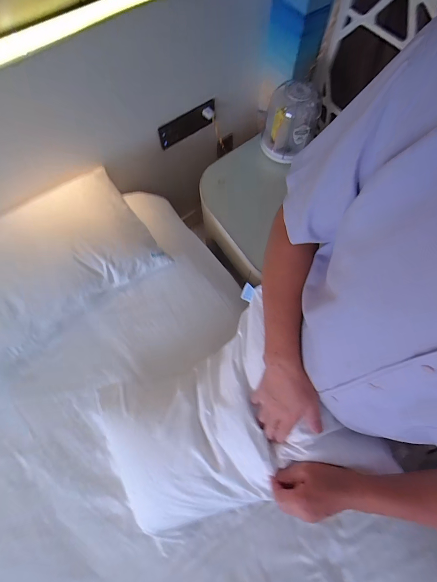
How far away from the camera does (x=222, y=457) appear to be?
1.897 ft

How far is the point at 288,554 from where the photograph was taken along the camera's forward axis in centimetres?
69.5

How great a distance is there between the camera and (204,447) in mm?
603

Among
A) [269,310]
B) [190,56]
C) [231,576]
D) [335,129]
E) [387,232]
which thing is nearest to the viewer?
[387,232]

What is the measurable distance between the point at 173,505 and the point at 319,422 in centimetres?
40.1

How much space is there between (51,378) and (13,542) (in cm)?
41.7

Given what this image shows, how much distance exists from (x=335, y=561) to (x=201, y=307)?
2.533ft

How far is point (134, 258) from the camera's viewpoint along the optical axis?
3.006ft

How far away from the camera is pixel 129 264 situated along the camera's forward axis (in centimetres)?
91.4

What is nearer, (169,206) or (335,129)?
(335,129)

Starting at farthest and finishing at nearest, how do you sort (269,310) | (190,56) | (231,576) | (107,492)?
(190,56) > (107,492) > (231,576) > (269,310)

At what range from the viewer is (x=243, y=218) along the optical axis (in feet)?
3.531

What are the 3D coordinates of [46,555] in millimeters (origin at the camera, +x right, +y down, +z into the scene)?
(-440, 683, 717)

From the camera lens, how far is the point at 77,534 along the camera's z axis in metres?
0.731

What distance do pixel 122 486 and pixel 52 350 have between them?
450mm

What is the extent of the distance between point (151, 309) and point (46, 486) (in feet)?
1.856

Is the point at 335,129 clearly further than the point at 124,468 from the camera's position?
No

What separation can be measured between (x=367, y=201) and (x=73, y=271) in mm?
829

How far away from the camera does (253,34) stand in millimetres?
1098

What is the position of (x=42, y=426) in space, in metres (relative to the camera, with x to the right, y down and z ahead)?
(-0.511, 0.396, 0.828)

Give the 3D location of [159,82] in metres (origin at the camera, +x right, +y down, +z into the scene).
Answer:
(-0.206, -0.725, 1.039)

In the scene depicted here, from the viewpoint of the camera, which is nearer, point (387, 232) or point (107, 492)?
point (387, 232)

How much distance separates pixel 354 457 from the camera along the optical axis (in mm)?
462
